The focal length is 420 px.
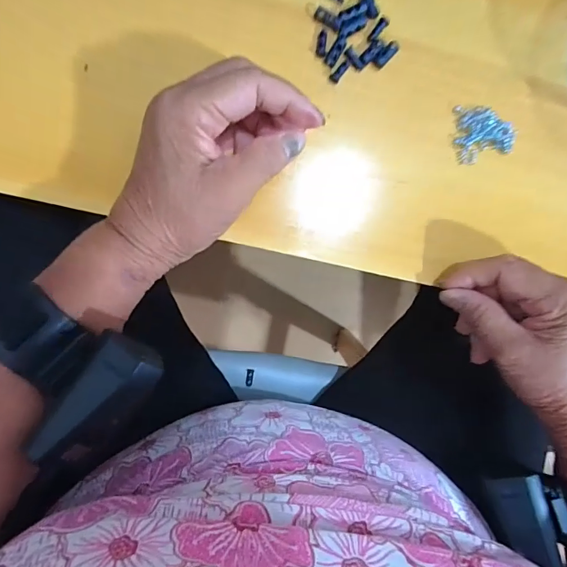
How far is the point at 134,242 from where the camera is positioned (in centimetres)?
22.5

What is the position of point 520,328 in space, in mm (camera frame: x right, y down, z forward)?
(149, 29, 263)

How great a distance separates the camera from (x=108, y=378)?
7.74 inches

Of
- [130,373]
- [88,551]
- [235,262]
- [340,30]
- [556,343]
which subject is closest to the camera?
[88,551]

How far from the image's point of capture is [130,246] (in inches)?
8.84

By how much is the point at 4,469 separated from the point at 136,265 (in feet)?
0.394

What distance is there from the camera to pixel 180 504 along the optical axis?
0.654ft

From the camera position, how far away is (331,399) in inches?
15.88

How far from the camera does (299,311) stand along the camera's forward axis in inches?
31.30

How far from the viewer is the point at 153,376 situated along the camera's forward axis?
202 millimetres

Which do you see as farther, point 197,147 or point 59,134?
point 59,134

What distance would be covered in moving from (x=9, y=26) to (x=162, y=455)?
0.285m

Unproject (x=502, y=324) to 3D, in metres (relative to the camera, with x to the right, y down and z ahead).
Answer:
(0.141, 0.026, 0.268)

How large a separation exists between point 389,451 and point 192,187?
8.69 inches

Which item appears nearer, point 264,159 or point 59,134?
point 264,159

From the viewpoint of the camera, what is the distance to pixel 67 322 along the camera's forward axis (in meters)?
0.214

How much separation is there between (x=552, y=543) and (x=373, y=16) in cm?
36.5

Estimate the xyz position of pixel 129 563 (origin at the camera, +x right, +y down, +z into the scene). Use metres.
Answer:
(-0.058, 0.106, 0.157)

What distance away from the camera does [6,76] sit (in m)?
0.261

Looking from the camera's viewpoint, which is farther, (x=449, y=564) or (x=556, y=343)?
(x=556, y=343)

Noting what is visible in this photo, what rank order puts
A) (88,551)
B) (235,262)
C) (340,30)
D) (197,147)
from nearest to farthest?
(88,551) < (197,147) < (340,30) < (235,262)

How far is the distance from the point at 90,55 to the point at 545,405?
0.368 meters

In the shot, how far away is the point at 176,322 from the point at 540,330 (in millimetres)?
290
